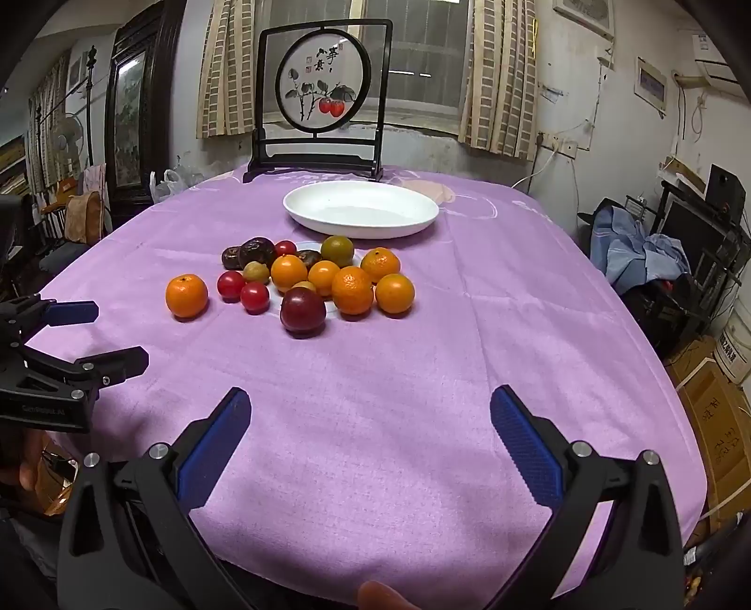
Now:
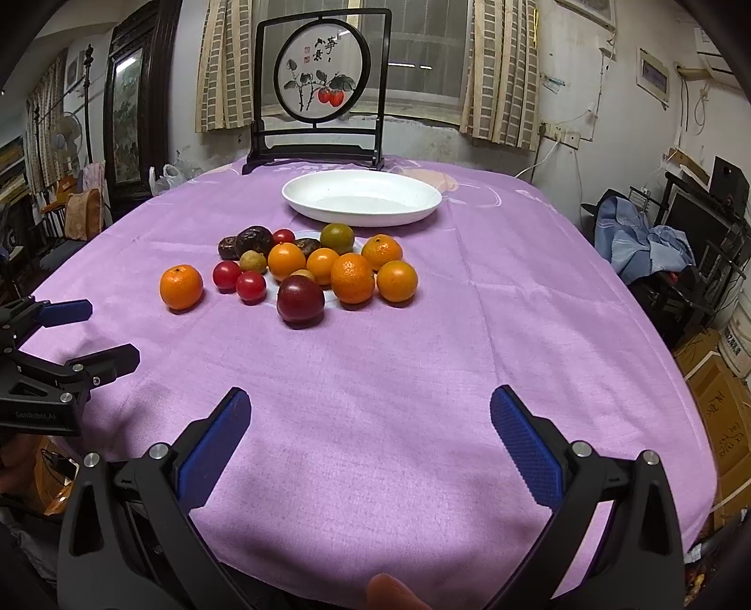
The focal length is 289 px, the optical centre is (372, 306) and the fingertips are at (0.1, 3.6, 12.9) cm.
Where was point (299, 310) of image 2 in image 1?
[302, 321]
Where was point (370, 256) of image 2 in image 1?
[369, 269]
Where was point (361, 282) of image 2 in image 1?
[361, 295]
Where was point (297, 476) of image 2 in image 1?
[302, 476]
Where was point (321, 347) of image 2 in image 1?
[323, 356]
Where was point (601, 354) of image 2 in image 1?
[592, 364]
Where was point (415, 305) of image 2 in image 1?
[412, 317]
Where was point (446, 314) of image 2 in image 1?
[442, 326]
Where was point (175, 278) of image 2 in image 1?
[181, 287]
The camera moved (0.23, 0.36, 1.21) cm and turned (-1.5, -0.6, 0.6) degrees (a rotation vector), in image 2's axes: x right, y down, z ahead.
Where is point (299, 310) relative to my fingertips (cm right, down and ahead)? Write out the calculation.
Same point in image 1: (302, 321)
Lens distortion: small
With the camera's turn undone = (302, 321) rotated by (1.5, 0.6, -0.6) degrees = (305, 314)
Disparity in x = 305 - 299 = 6 px, too small to triangulate
Depth by eye ≈ 21.4 cm
Right of the camera = (x - centre x) * depth / focal length = (299 - 372) * 21.4 / 289 = -5.4 cm
Down from the camera = (y - centre y) * depth / focal length = (310 - 306) * 21.4 / 289 = 0.3 cm
Offset = (right, down, depth) - fingertips = (-5.4, 0.3, 21.4) - (0.1, 3.6, 12.9) = (-5.5, -3.3, 8.5) cm
Between the fingers? no
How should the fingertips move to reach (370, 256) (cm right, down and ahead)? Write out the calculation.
Same point in image 1: (369, 269)
Lens distortion: small
With the camera's turn undone = (369, 269) rotated by (1.5, 0.6, -0.6) degrees = (372, 261)
Disparity in y = 261 - 256 = 5 px, too small to triangulate
Depth by eye ≈ 29.2 cm
Right of the camera = (x - centre x) * depth / focal length = (370 - 372) * 29.2 / 289 = -0.2 cm
Down from the camera = (y - centre y) * depth / focal length = (256 - 306) * 29.2 / 289 = -5.1 cm
Offset = (right, down, depth) - fingertips = (-0.2, -5.1, 29.2) - (0.1, 3.6, 12.9) = (-0.3, -8.7, 16.3) cm
Between the fingers? no
